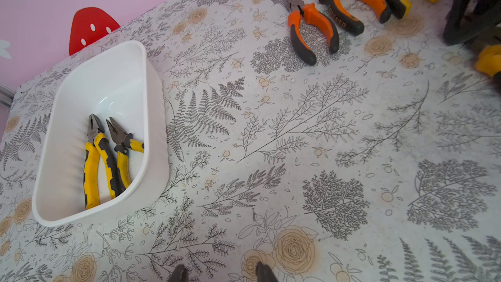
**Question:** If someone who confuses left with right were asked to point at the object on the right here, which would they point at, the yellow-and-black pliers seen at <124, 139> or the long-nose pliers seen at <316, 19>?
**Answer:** the yellow-and-black pliers

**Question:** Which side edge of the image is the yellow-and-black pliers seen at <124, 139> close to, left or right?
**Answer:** left

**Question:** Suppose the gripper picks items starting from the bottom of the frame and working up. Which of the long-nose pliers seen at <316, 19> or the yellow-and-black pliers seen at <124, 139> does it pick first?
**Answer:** the yellow-and-black pliers

